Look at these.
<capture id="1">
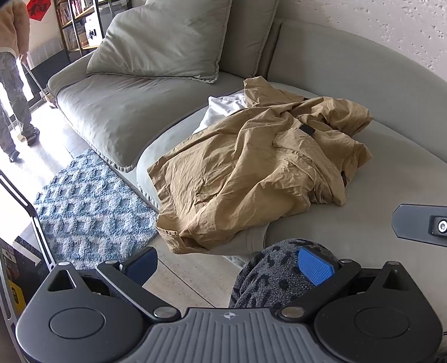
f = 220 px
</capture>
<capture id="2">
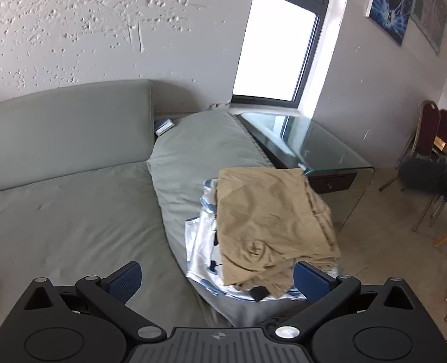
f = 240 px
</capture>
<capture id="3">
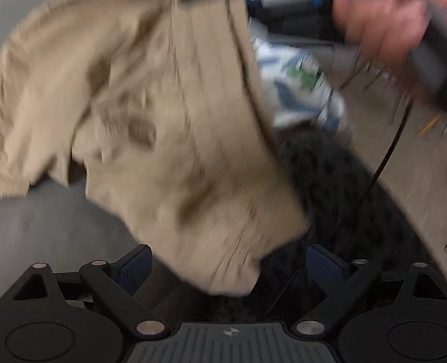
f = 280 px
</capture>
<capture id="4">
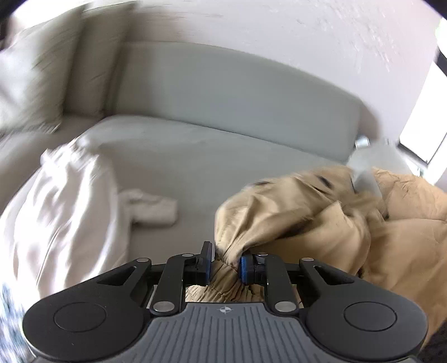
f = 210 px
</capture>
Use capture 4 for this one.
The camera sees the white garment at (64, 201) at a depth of 0.243 meters.
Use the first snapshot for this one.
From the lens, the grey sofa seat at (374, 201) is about 0.348 meters away.
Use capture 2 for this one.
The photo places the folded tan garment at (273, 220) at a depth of 0.390 meters.
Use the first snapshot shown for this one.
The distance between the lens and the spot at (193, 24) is 0.625 meters.
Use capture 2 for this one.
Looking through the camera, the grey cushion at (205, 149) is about 0.644 meters away.
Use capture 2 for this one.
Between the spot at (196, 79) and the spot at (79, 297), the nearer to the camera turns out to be the spot at (79, 297).
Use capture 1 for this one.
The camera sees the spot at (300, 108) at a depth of 0.442 meters.
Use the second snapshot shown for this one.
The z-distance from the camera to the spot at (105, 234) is 0.445 meters.
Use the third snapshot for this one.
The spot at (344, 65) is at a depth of 2.160 meters.
